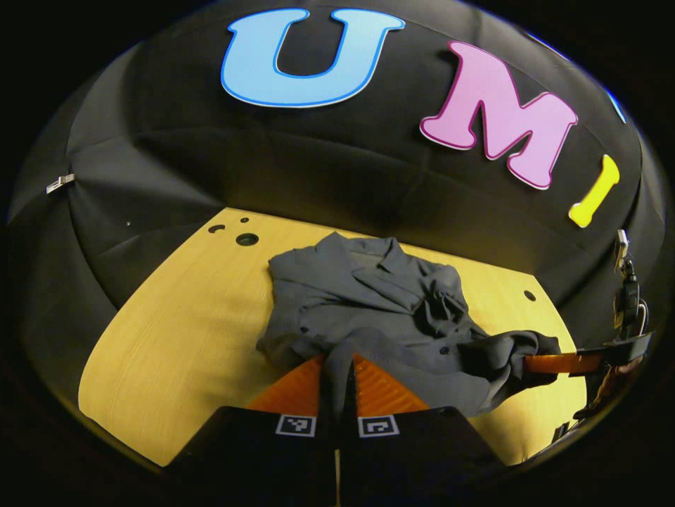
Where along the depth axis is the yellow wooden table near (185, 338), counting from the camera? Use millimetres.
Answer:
Close to 250 millimetres.
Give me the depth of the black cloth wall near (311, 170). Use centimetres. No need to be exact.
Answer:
Around 44 centimetres.
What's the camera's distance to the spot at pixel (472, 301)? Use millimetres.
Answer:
Maybe 432 millimetres.
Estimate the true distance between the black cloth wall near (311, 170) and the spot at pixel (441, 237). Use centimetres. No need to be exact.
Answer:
Straight line: 37 centimetres.
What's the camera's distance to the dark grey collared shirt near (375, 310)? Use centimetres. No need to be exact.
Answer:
Looks like 36 centimetres.
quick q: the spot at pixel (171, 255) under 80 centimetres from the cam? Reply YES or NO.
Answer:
YES
